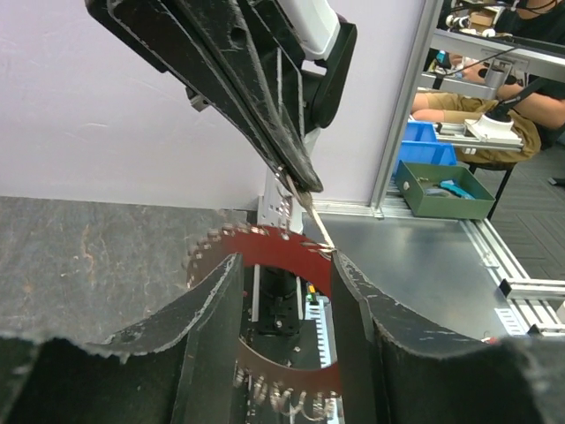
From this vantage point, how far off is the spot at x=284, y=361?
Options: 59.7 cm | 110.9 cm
59.7 cm
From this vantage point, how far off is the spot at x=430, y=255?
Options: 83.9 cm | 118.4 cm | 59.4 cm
83.9 cm
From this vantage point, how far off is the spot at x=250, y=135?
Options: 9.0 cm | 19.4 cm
19.4 cm
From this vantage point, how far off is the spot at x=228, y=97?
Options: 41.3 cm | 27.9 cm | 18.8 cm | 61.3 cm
18.8 cm
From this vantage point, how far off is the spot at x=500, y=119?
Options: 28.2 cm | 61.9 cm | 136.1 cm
136.1 cm
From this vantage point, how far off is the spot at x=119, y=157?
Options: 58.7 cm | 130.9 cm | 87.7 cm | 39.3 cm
87.7 cm
